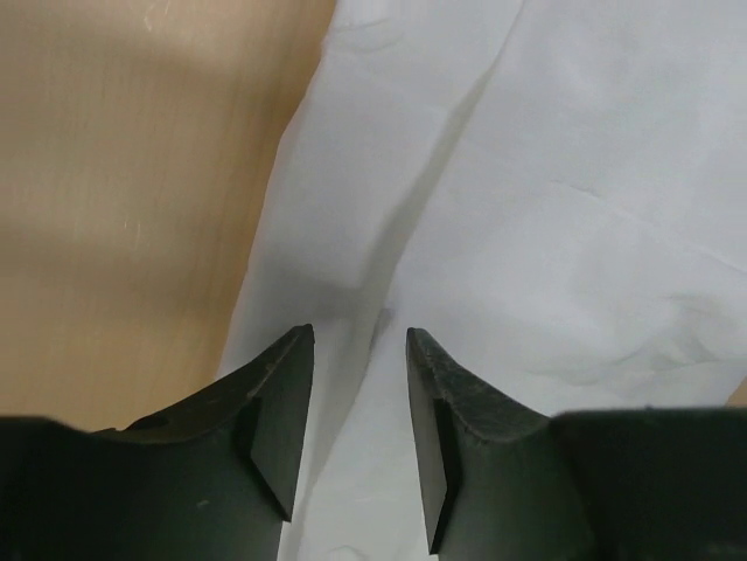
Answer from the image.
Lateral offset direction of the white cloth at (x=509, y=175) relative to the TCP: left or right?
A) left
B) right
B
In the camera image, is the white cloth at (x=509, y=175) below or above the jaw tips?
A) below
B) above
B
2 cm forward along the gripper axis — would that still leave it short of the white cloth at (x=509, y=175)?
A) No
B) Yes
B
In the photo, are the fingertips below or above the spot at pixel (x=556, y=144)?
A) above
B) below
B
